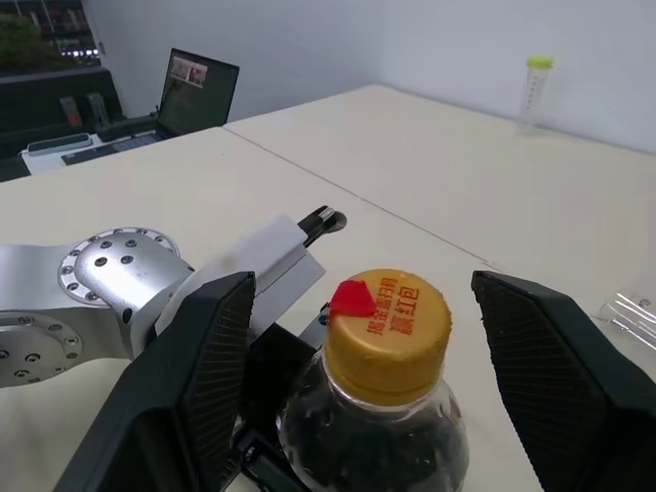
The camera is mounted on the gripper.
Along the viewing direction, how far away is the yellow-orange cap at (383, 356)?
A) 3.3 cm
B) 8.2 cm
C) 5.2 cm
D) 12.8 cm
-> B
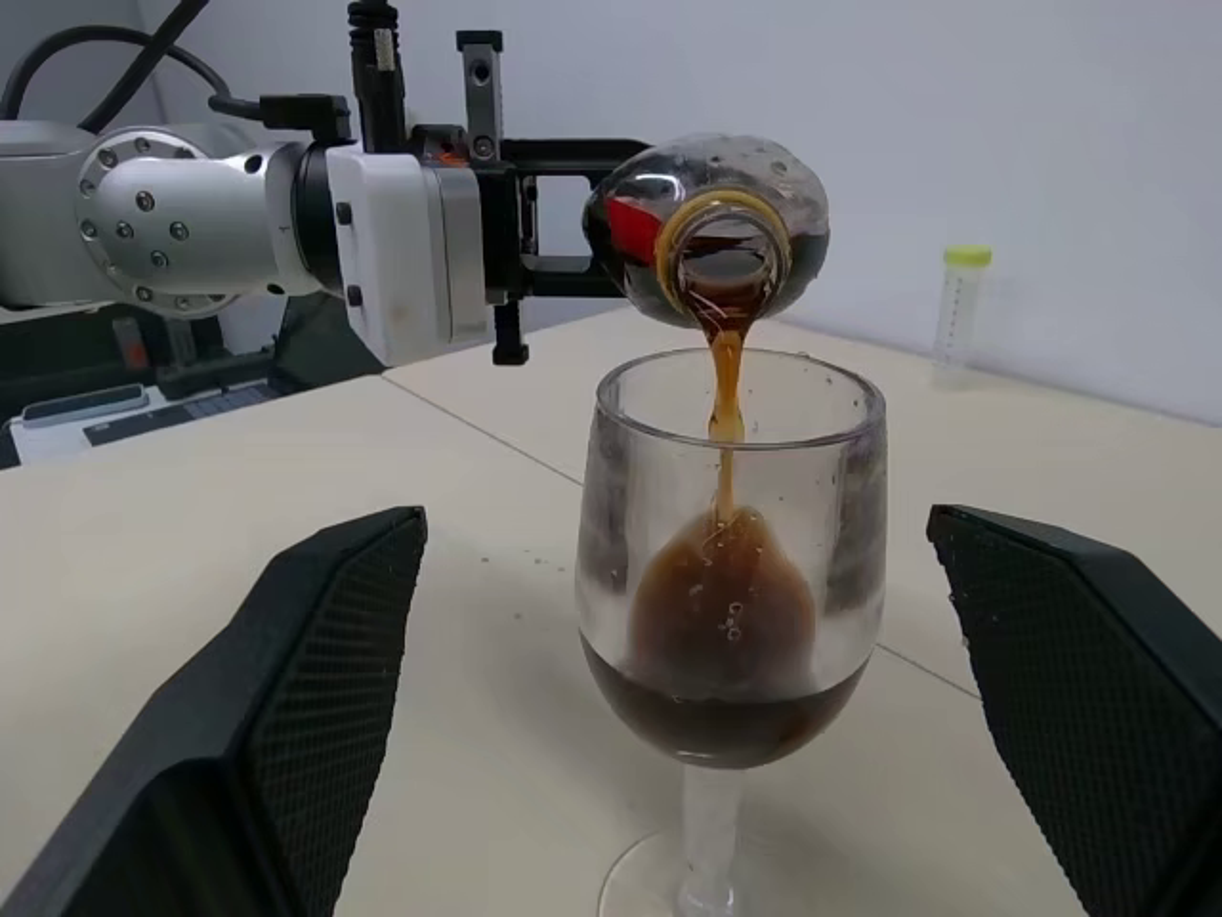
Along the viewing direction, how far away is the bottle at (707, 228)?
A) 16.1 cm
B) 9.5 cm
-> A
